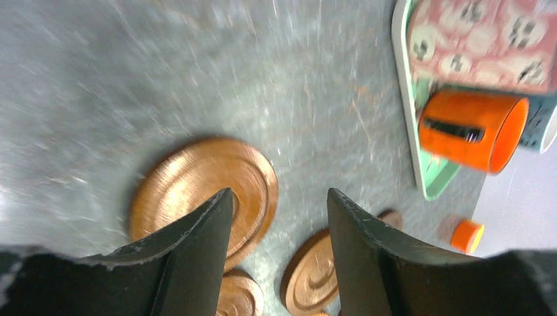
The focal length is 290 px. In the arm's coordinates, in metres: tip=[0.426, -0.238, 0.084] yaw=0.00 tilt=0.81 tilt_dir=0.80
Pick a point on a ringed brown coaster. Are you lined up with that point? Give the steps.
Ringed brown coaster: pixel (217, 164)
Going straight down, the gripper lands at: (226, 162)
Error right in the image ~ -0.007 m
Error up in the image ~ 0.000 m
Image right, in the arm's axes = (cos(yaw), sin(yaw)) = (cos(0.00), sin(0.00)) = (1.000, 0.000)
Image up, in the arm's axes = (-sin(yaw), cos(yaw)) = (0.000, 1.000)
Move = error right * image right + error up * image up = -0.007 * (1.000, 0.000) + 0.000 * (0.000, 1.000) = (-0.007, 0.000) m
Target = tip + move = (0.426, -0.238) + (-0.007, 0.000) = (0.419, -0.238) m
Distance to move = sqrt((-0.007)**2 + 0.000**2) = 0.007 m
Lined up (within 0.02 m)? 0.007 < 0.02, so yes
